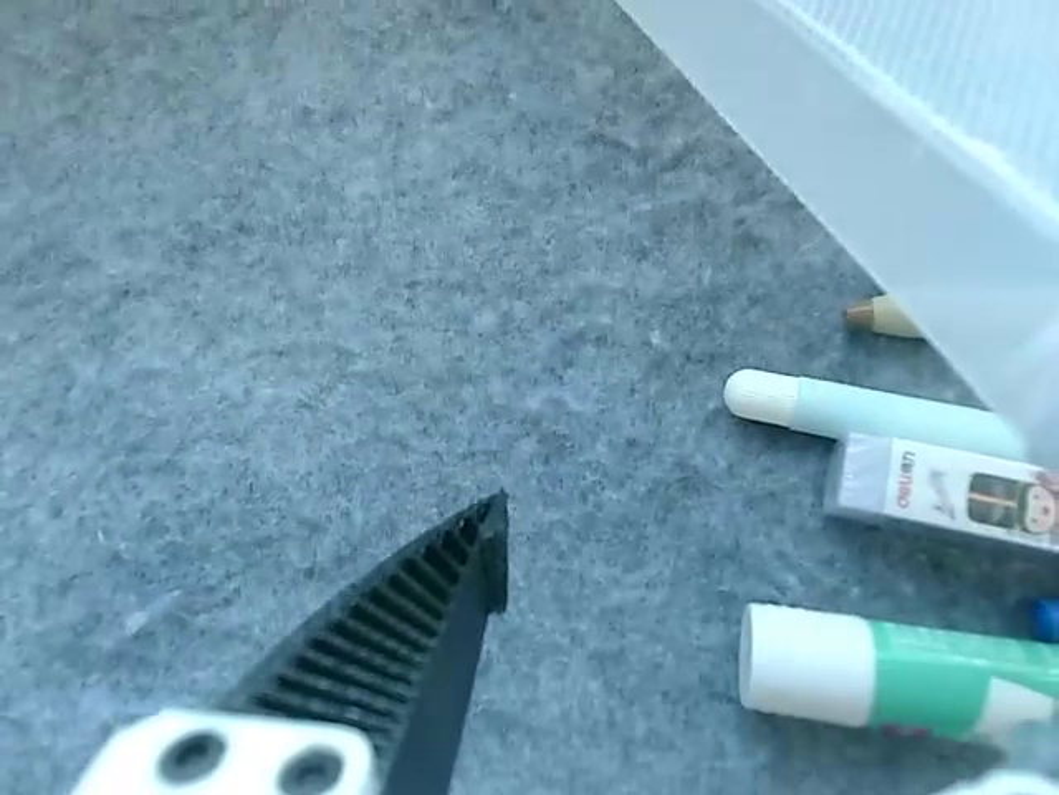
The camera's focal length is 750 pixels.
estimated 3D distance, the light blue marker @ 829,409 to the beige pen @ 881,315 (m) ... 0.026
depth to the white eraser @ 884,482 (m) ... 0.145
